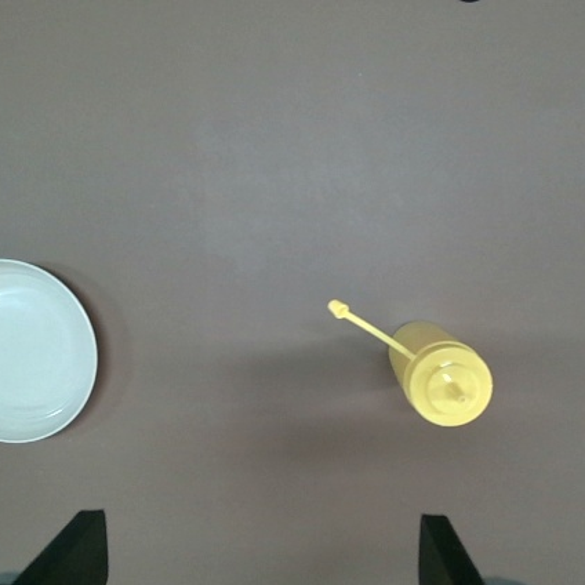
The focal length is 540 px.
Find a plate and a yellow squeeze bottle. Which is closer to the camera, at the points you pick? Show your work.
Plate: at (6, 345), depth: about 58.3 cm
Yellow squeeze bottle: at (442, 373), depth: about 39.1 cm
Depths: 39.1 < 58.3
Closer: yellow squeeze bottle
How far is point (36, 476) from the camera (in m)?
0.608
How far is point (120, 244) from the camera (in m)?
0.565
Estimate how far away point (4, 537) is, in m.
0.621
